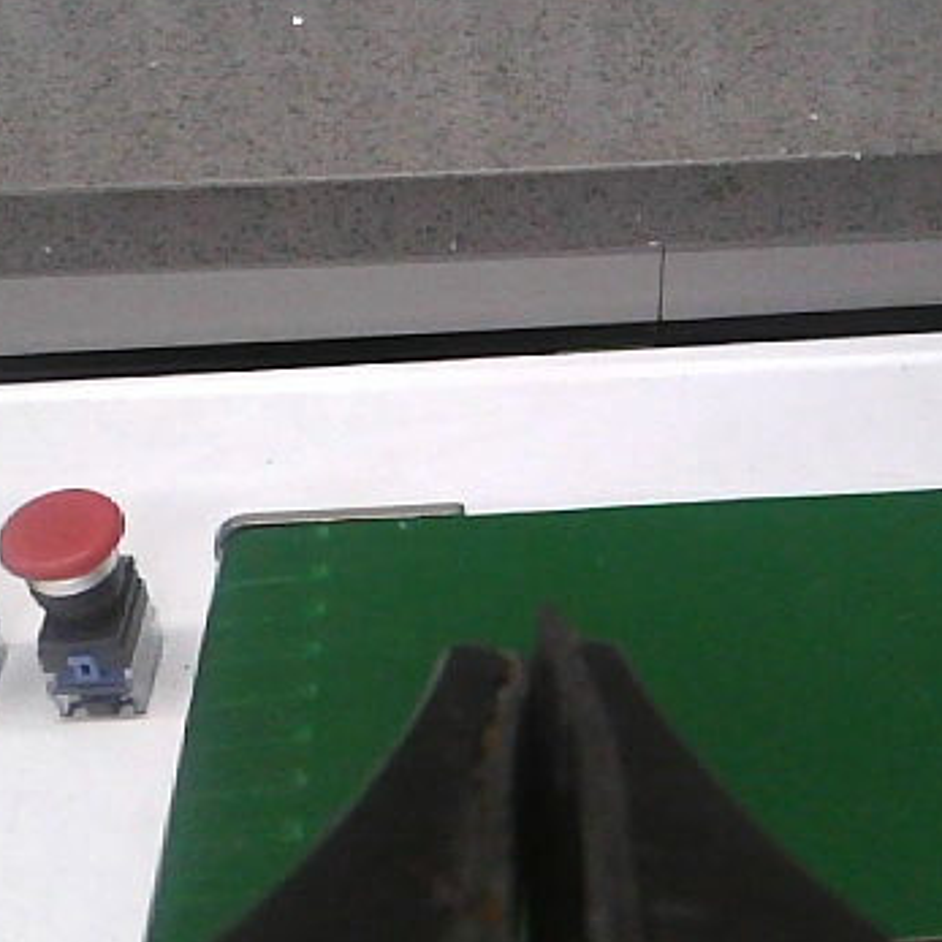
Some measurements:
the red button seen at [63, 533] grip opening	3.7 cm
